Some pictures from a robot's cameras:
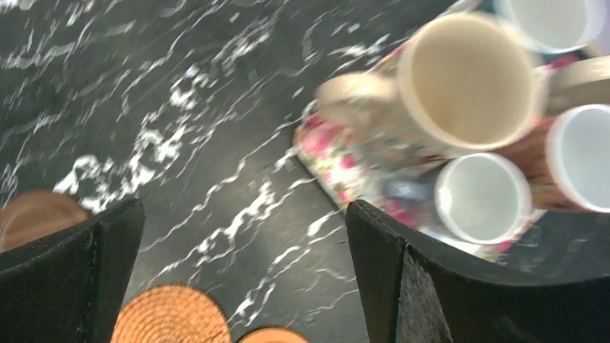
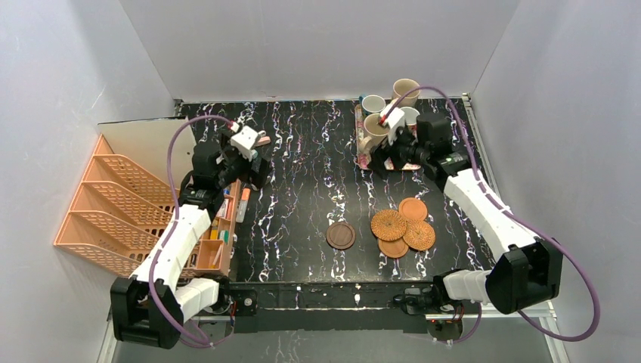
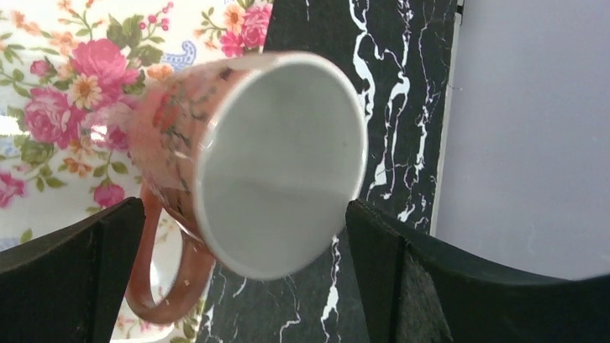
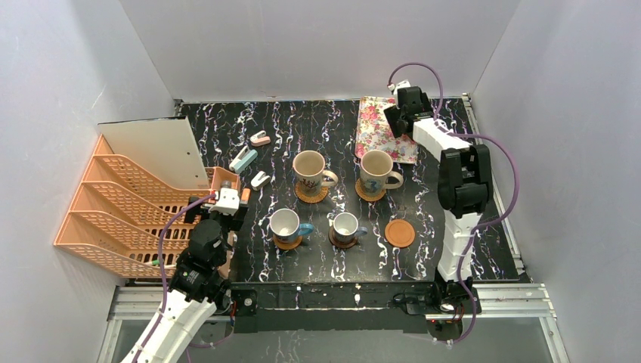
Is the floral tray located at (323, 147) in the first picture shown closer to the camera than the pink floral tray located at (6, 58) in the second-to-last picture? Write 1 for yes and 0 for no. 0
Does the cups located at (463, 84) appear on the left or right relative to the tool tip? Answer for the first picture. right
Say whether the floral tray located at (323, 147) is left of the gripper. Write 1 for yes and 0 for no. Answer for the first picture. 0
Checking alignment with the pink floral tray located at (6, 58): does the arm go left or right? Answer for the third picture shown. left
